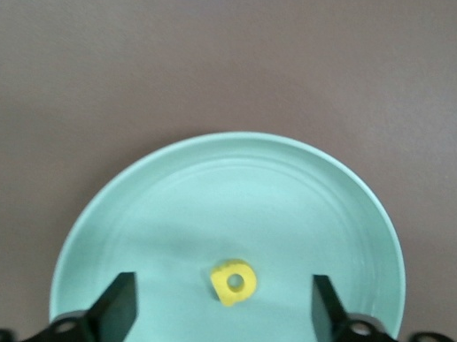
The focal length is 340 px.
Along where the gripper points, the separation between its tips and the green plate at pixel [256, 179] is 1.6 inches.
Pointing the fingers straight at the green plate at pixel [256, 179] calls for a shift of 0.6 inches to the right and 1.8 inches up.
